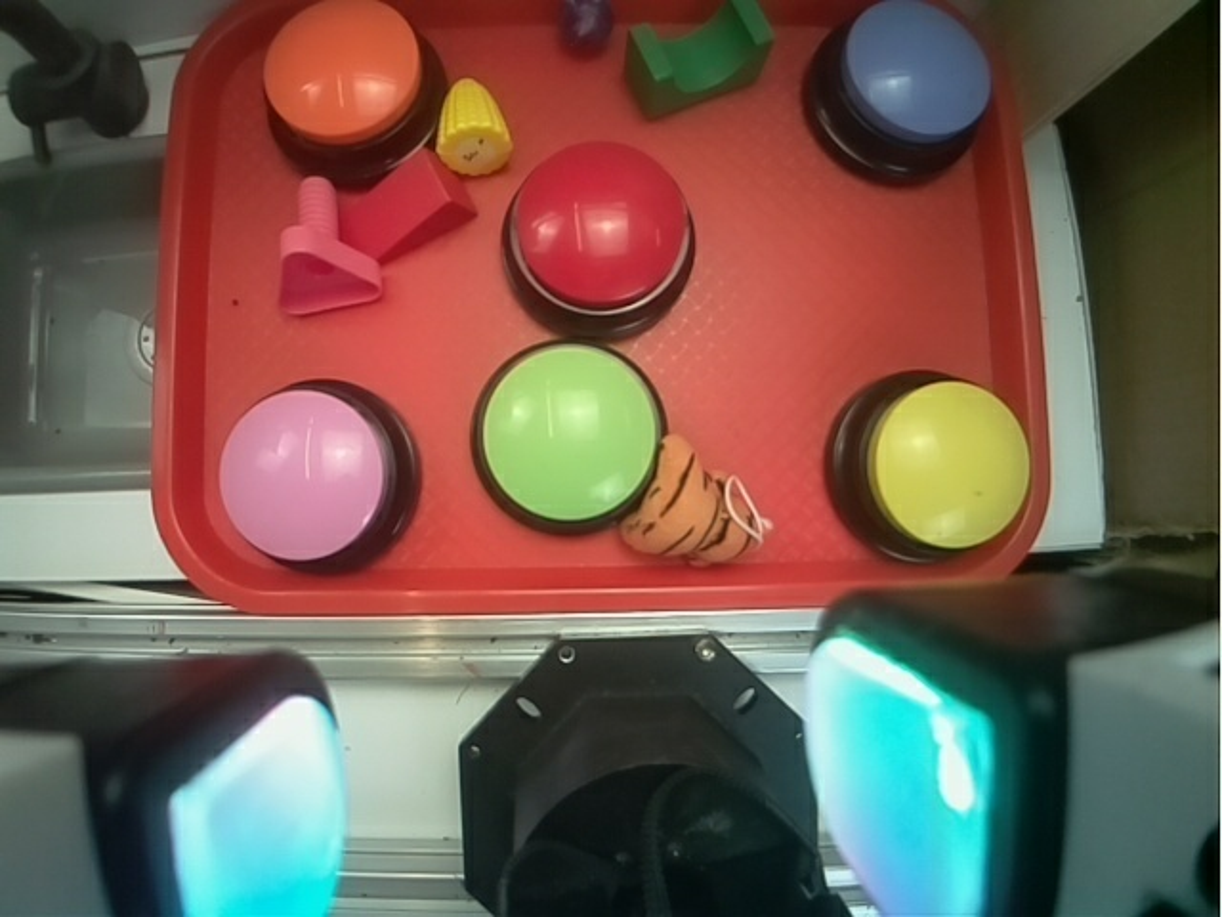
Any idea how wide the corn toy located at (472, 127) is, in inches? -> 1.1 in
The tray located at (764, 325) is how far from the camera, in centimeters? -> 29.3 cm
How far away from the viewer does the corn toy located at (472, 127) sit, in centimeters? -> 26.3 cm
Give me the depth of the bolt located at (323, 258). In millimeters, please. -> 256 mm
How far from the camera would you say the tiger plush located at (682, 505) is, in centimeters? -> 25.1 cm
